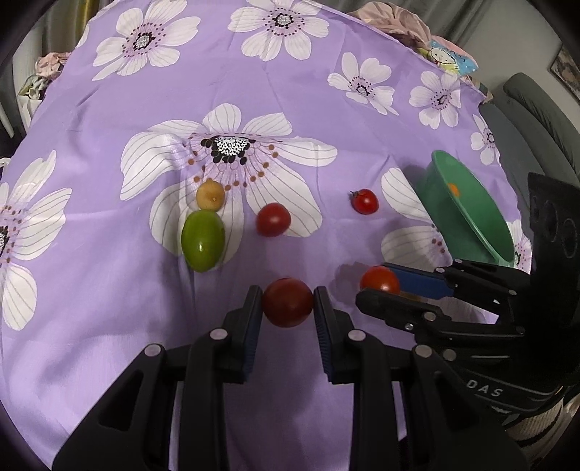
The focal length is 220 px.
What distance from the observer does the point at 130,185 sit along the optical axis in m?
0.156

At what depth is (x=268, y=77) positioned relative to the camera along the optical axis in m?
0.366

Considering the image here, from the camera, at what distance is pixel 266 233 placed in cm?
18.2

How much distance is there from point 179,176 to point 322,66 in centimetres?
49.6

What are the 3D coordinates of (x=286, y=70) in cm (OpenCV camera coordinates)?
(-1.0, -37.9, 40.4)

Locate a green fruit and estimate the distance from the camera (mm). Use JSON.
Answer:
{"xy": [203, 240], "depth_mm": 141}

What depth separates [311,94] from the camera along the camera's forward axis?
37.5 centimetres

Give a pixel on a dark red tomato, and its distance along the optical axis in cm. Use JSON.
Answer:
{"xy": [287, 302], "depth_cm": 10.8}

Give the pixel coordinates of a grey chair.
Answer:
(537, 109)

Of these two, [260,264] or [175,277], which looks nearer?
[175,277]

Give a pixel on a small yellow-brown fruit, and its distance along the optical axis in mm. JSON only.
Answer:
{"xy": [210, 196], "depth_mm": 171}

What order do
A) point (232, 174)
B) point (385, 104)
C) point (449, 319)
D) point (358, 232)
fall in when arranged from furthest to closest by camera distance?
1. point (385, 104)
2. point (358, 232)
3. point (232, 174)
4. point (449, 319)

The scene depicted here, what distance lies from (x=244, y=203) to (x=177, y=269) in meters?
0.090

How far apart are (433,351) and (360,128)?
1.199 feet

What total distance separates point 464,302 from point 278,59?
22.67 inches

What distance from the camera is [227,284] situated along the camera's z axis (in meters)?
0.157

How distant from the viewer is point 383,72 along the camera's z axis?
483mm

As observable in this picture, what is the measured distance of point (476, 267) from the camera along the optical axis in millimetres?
127

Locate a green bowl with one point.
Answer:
(468, 214)

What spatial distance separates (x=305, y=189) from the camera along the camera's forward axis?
0.232 meters

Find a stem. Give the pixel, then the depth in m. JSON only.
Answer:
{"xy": [355, 194], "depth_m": 0.236}

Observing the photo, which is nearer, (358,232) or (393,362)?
(393,362)

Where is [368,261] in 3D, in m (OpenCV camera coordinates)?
(0.076, 0.025, 0.211)
